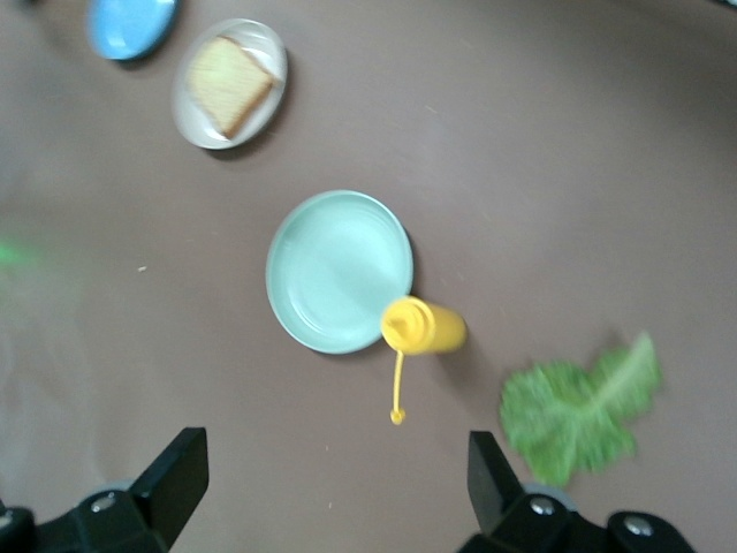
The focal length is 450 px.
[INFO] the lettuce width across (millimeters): 140
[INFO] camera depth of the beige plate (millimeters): 648
